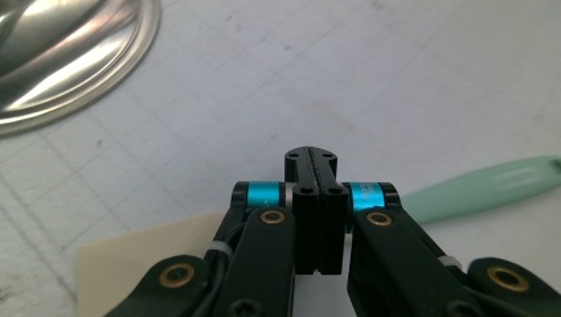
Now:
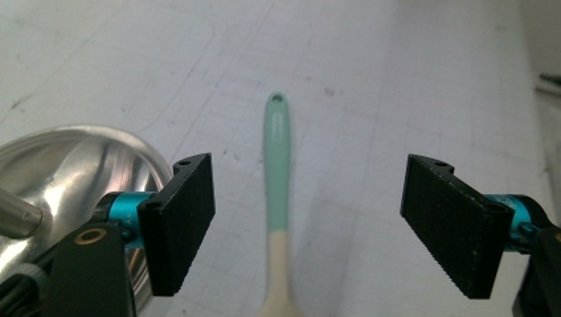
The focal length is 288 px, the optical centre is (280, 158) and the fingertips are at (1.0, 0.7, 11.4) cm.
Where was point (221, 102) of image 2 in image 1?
out of view
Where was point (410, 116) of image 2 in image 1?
[468, 61]
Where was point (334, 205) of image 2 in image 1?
[324, 110]
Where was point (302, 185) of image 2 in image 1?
[295, 78]
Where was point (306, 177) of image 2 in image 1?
[306, 73]
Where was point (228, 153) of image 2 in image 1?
[231, 21]
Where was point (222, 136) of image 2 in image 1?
[234, 4]
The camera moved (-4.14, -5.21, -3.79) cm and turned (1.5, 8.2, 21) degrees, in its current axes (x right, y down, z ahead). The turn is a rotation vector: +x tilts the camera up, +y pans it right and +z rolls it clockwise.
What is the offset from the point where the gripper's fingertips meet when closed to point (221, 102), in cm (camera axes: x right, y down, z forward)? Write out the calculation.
In image 1: out of view, so can't triangulate
Depth by eye: about 22.0 cm
Right of the camera = (x - centre x) * depth / focal length = (221 - 280) * 22.0 / 288 = -4.5 cm
Down from the camera = (y - centre y) * depth / focal length = (102 - 158) * 22.0 / 288 = -4.3 cm
From the fingertips = (right, down, depth) - fingertips = (-4.5, -4.3, 22.0) - (1.0, 0.7, 11.4) = (-5.5, -5.0, 10.6) cm
Would closing now pinch that exact spot? no
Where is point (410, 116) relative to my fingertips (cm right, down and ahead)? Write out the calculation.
In image 1: (468, 61)
Lens distortion: small
With the camera's turn undone = (468, 61) rotated by (-1.5, -8.2, -21) degrees = (372, 26)
Disparity in y = 26 - 116 = -90 px
Pixels from centre = 26 - 158 = -132 px
Depth = (focal length * move down - pixels from centre * move ahead) / disparity = (288 * (-5.21) - (-132) * (-3.79)) / (-90) = (-1500.48 - 500.28) / (-90) = -2000.76 / (-90) = 22.2 cm
Right of the camera = (x - centre x) * depth / focal length = (410 - 280) * 22.2 / 288 = 10.0 cm
Down from the camera = (y - centre y) * depth / focal length = (116 - 158) * 22.2 / 288 = -3.2 cm
From the fingertips = (right, down, depth) - fingertips = (10.0, -3.2, 22.2) - (1.0, 0.7, 11.4) = (9.0, -3.9, 10.8) cm
Would closing now pinch that exact spot? no
